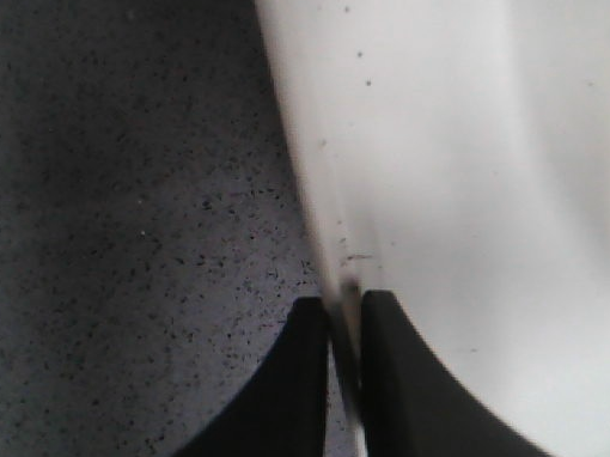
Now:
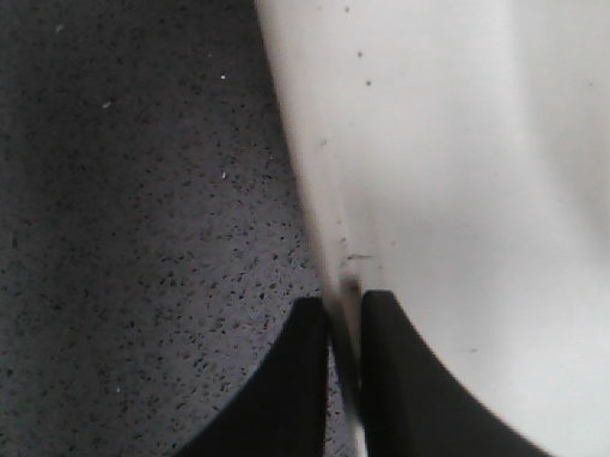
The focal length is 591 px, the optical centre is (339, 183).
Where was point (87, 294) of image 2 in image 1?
[11, 71]
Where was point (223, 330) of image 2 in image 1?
[146, 112]
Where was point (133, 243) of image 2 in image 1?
[56, 25]
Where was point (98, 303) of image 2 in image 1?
[21, 79]
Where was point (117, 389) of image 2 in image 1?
[41, 161]
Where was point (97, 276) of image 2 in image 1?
[20, 55]
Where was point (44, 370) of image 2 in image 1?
out of view
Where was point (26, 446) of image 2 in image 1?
out of view
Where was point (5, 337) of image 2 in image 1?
out of view
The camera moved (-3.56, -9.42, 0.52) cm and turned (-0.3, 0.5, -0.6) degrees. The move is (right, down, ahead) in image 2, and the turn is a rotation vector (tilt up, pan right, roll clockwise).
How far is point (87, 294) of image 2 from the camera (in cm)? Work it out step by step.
In image 1: (11, 71)
Lens distortion: small
With the camera's turn undone = (11, 71) rotated by (0.3, -0.5, 0.6) degrees = (5, 64)
Parallax in y = 64 - 294 = -230 px
Pixels from centre = 64 - 183 = -119 px
Depth = (focal length * move down - pixels from centre * move ahead) / parallax = (591 * (-9.42) - (-119) * 0.52) / (-230) = (-5567.22 - (-61.88)) / (-230) = -5505.34 / (-230) = 23.9 cm
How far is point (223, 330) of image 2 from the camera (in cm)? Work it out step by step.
In image 1: (146, 112)
Lens distortion: small
With the camera's turn undone = (146, 112) rotated by (0.3, -0.5, 0.6) degrees = (141, 107)
Parallax in y = 107 - 330 = -223 px
Pixels from centre = 107 - 183 = -76 px
Depth = (focal length * move down - pixels from centre * move ahead) / parallax = (591 * (-9.42) - (-76) * 0.52) / (-223) = (-5567.22 - (-39.52)) / (-223) = -5527.7 / (-223) = 24.8 cm
